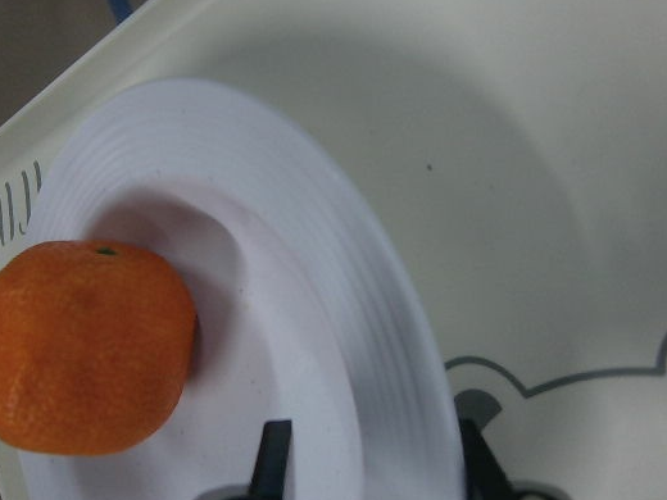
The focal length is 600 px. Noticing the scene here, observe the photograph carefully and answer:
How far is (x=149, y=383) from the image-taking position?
192 mm

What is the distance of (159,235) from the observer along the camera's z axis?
8.14 inches

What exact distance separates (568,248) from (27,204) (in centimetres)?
26.1

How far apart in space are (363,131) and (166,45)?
0.100 m

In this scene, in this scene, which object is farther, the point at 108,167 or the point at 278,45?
the point at 278,45

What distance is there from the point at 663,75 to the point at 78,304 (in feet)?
0.574

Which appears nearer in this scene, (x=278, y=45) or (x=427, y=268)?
(x=427, y=268)

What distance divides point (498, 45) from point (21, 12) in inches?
10.04

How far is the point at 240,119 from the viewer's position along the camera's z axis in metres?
0.152

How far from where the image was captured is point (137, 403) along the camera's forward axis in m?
0.190

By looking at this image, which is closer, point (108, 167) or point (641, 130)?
point (641, 130)

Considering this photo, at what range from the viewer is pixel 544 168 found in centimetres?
17.1

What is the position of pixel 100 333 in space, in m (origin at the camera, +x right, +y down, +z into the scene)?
(-0.071, 0.026, 0.181)

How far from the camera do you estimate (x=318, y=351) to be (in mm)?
196

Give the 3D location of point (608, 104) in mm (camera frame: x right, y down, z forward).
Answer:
(74, -39, 161)

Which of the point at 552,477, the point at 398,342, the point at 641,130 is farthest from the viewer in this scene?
the point at 552,477

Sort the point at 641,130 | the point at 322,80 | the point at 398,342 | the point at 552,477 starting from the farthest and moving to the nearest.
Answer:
the point at 322,80 → the point at 552,477 → the point at 641,130 → the point at 398,342

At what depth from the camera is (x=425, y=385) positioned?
12.8 centimetres

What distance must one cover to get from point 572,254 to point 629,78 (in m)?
0.049

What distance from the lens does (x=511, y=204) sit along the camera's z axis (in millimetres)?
177

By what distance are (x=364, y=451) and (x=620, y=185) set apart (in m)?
0.097

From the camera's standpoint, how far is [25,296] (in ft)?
0.582

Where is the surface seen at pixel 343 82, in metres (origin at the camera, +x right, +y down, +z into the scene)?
(0.003, -0.057, 0.202)
